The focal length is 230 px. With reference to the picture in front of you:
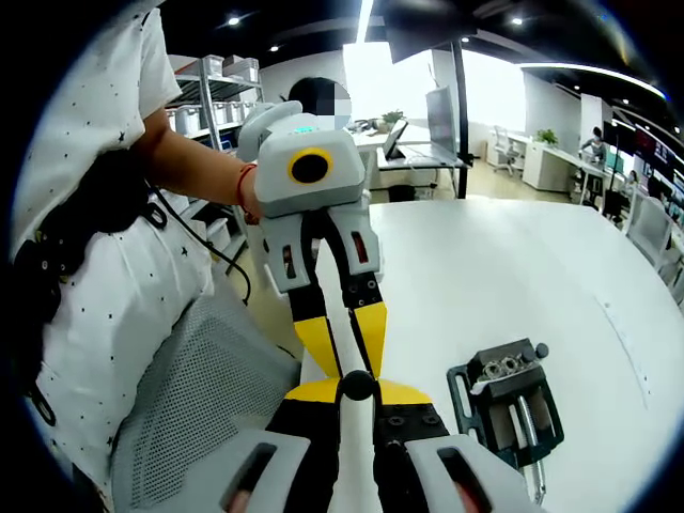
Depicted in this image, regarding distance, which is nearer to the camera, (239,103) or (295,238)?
(295,238)

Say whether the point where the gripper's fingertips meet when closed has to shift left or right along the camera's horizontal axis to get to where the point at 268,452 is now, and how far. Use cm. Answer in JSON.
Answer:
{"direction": "left", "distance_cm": 2.9}

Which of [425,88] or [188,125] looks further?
[425,88]

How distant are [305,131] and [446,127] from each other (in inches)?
27.60

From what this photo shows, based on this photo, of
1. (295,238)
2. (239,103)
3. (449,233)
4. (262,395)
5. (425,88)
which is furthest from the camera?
(425,88)

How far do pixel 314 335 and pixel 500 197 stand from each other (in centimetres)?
316.6

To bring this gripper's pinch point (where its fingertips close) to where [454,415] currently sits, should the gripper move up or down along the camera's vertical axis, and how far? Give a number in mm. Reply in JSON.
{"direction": "down", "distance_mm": 102}

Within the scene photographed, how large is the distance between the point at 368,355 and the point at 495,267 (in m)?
0.368

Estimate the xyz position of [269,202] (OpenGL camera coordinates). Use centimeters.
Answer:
(-5.6, 4.7, -14.1)

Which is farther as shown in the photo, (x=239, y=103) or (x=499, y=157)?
(x=499, y=157)

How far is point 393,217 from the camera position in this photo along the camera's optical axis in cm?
56.8

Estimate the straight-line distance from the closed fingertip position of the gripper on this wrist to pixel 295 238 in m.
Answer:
0.099

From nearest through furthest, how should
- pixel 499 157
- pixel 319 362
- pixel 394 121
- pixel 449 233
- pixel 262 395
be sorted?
1. pixel 319 362
2. pixel 262 395
3. pixel 449 233
4. pixel 394 121
5. pixel 499 157

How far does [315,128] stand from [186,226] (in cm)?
21.2

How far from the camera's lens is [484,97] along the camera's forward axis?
117.33 inches

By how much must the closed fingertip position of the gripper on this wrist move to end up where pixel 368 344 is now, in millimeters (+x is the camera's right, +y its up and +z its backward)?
(6, 17, -9)

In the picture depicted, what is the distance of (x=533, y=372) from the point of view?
0.574ft

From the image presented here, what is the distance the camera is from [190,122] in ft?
3.594

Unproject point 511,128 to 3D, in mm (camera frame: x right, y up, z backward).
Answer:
(3399, 3061, -3229)

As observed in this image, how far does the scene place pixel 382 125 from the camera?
2.524 metres

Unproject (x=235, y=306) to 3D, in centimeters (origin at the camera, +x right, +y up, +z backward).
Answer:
(-14.8, -4.4, -25.8)

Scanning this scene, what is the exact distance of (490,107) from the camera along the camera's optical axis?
10.130 feet

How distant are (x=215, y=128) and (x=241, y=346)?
6.423ft

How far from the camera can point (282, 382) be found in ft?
0.851

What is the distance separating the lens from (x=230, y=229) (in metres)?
2.054

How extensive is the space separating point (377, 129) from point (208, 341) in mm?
3071

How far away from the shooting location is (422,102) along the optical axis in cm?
321.0
